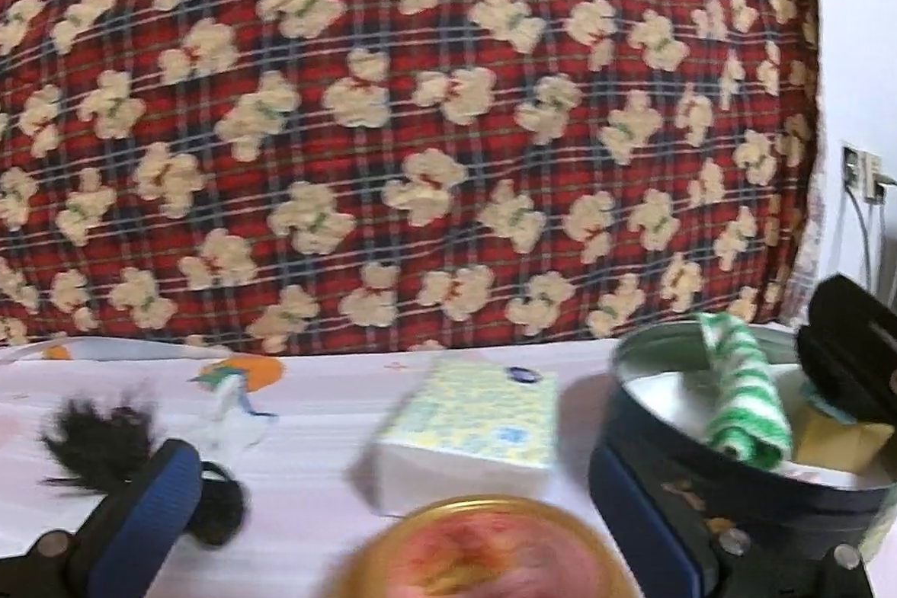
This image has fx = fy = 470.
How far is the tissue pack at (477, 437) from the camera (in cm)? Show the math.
Physical size ≈ 9.5 cm
Opposite edges: (379, 437), (555, 437)
Apparent size = 555 − 379 = 176 px
Depth = focal length × physical size / apparent size = 470 × 9.5 / 176 = 25.4 cm
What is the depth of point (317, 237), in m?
0.436
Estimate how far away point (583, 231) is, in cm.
46.6
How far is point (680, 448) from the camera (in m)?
0.197
